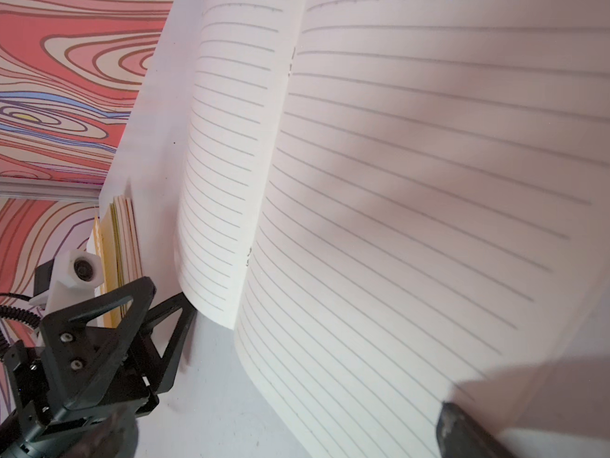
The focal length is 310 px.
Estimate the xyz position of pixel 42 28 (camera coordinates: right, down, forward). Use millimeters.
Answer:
(-300, -212, 352)

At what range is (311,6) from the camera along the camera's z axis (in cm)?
14.9

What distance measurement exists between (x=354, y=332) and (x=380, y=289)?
2.2cm

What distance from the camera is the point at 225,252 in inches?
8.33

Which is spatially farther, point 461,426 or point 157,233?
point 157,233

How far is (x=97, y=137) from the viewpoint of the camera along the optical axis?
0.570m

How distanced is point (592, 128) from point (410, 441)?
0.331 feet

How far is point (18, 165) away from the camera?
0.636 meters

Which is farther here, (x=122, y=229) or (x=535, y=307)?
(x=122, y=229)

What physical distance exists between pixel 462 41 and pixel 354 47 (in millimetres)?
44

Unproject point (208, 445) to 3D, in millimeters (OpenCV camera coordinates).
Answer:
(-78, 162, 239)

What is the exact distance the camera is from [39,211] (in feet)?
2.328

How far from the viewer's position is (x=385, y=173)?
0.116m

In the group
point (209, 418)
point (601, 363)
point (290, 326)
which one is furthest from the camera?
point (209, 418)

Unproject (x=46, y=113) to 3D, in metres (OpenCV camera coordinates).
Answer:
(-0.414, -0.171, 0.489)

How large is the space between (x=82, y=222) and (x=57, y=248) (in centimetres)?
7.9

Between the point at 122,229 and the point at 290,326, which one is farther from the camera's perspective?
the point at 122,229

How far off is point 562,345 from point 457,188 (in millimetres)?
46

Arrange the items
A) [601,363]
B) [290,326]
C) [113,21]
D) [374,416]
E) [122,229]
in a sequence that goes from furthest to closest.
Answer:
1. [122,229]
2. [113,21]
3. [290,326]
4. [374,416]
5. [601,363]

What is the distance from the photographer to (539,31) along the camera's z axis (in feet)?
0.275

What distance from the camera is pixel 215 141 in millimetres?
217

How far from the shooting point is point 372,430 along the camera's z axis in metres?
0.120

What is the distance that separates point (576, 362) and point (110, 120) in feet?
2.070
